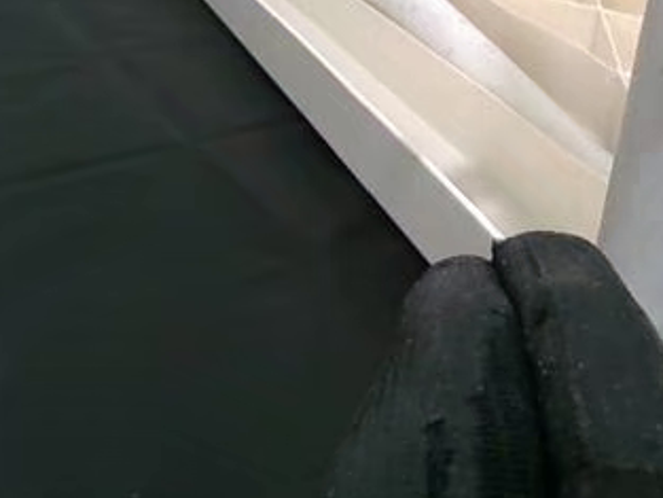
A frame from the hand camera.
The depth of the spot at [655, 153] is 16 cm.
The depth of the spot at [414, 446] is 7 cm.
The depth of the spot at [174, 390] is 26 cm.
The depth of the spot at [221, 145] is 38 cm.
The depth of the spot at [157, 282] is 30 cm.
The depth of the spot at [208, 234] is 32 cm.
